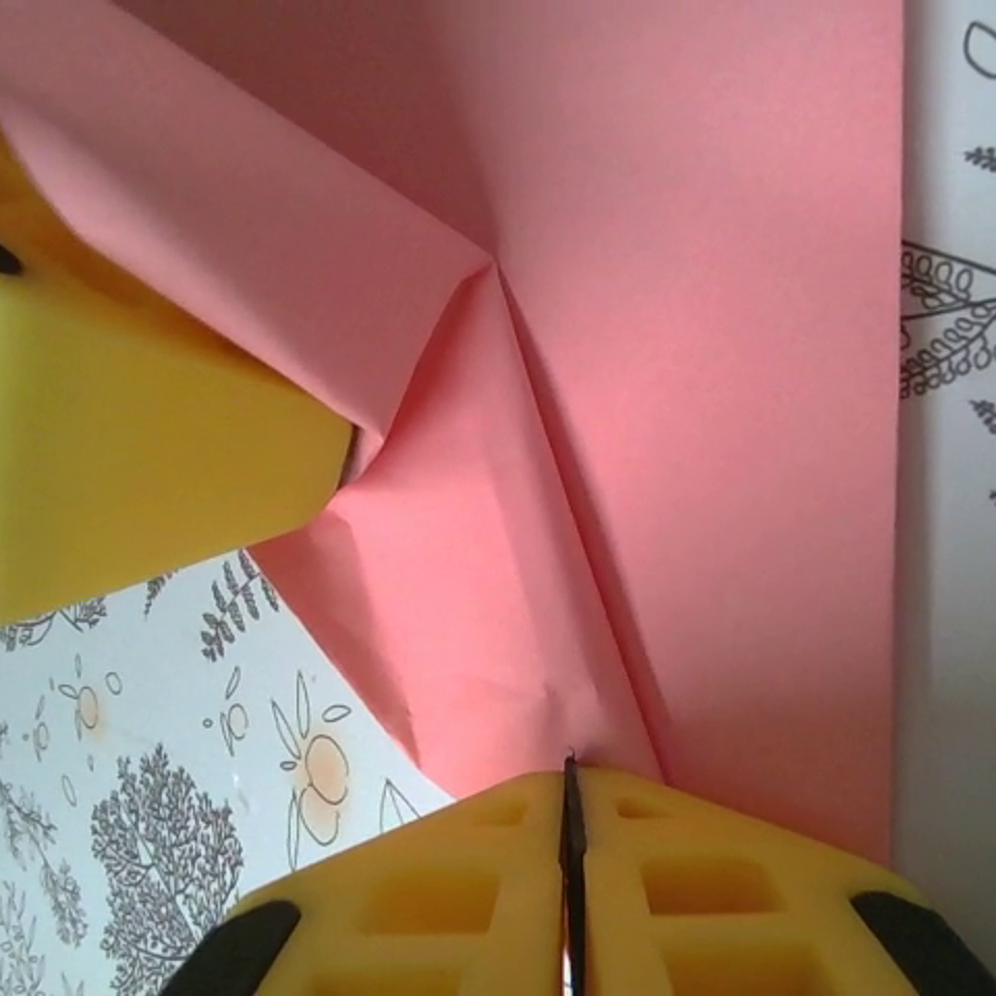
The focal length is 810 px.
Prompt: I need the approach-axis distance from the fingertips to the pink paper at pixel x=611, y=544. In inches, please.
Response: About 0.4 in, forward only.

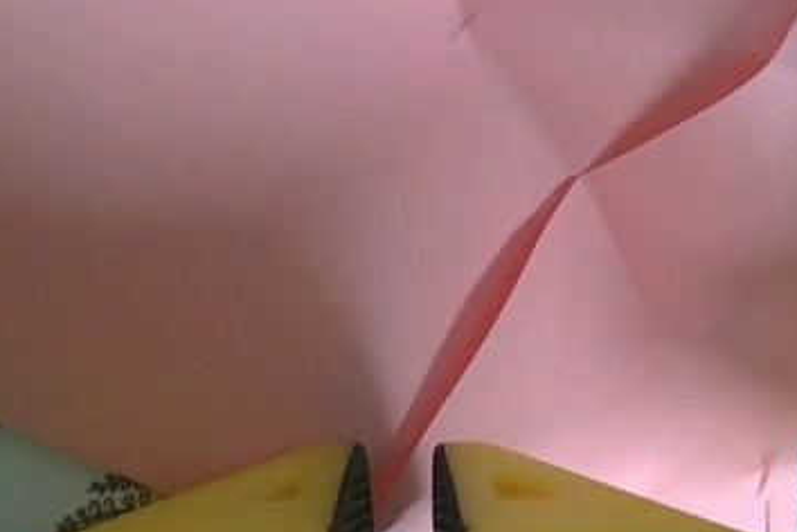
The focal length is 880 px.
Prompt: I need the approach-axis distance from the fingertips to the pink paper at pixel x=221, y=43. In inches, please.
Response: About 0.4 in, forward only.

